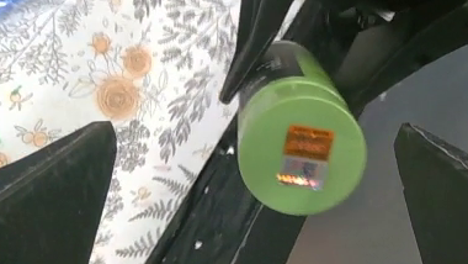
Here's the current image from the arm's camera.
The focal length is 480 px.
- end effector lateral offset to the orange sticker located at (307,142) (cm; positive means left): -2
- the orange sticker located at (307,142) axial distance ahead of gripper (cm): 2
